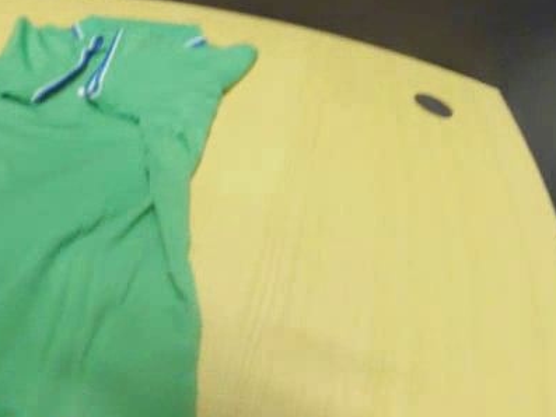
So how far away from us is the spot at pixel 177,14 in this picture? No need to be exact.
Roughly 23 inches from the viewpoint.
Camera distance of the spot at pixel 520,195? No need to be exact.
Maybe 18 inches.
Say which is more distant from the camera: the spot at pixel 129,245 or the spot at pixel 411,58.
The spot at pixel 411,58 is further.
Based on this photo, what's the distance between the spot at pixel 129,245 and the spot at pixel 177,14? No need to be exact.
I get 19 inches.
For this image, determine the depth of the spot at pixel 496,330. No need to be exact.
12 inches or so.
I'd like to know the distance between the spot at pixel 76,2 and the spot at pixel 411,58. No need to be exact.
Roughly 21 inches in a straight line.
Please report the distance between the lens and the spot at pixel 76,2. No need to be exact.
23 inches or so.
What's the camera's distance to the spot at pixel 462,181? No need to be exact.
17 inches from the camera.
